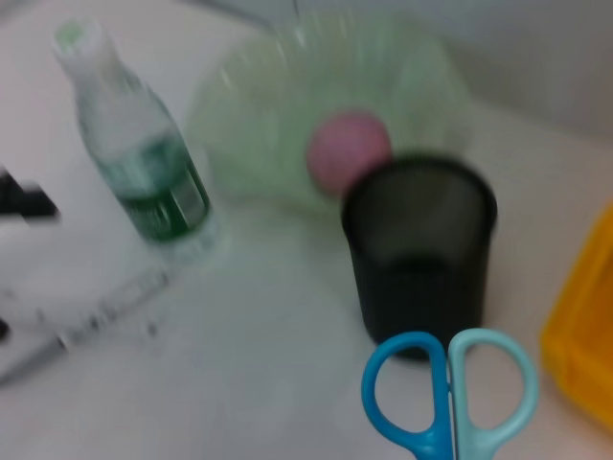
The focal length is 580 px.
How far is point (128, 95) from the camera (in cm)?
35.0
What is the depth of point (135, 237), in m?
0.479
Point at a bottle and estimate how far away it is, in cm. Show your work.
Pixel: (145, 144)
Edges: (64, 25), (188, 232)
Span in the image = sqrt((188 - 64)^2 + (232 - 25)^2) = 241 px
Real span: about 15.5 cm
Distance = focal length * real span / span in the image = 580 * 15.5 / 241 = 37.3 cm
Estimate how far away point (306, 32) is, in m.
0.523
